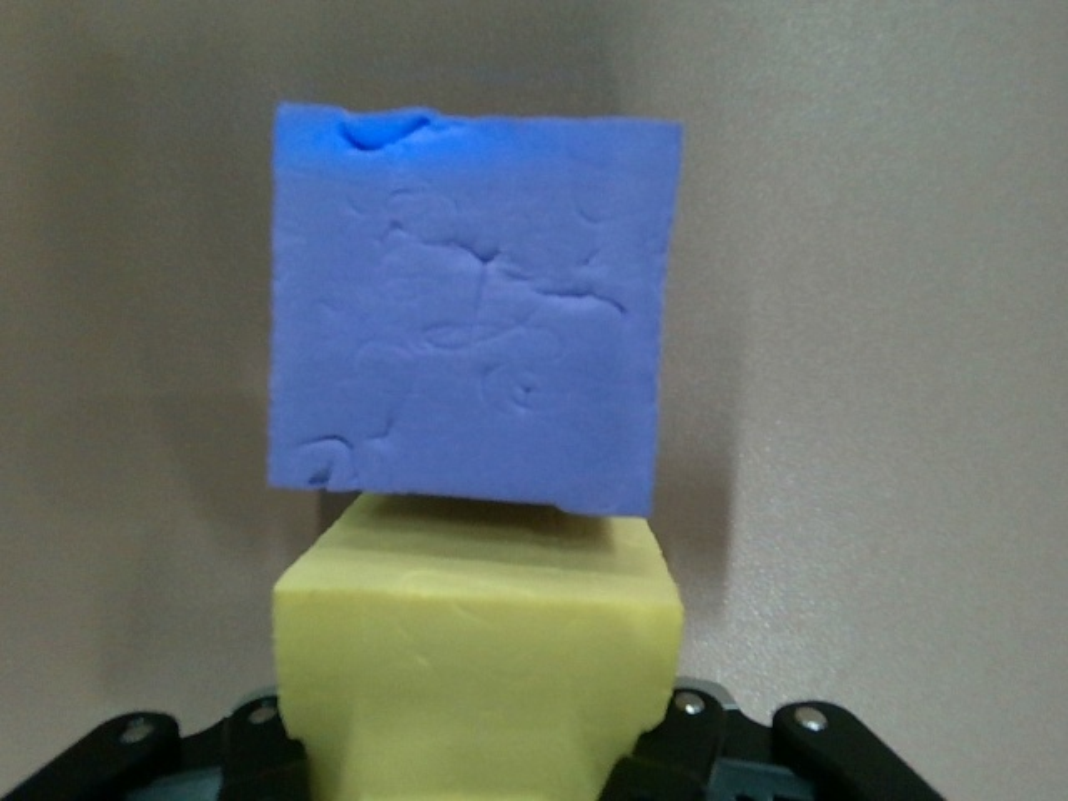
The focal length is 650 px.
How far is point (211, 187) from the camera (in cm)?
16.0
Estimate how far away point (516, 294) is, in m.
0.10
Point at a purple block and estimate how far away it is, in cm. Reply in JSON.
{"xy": [464, 346], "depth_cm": 9.7}
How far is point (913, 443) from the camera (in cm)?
14.9
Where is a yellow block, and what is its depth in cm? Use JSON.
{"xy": [473, 651], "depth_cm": 10.0}
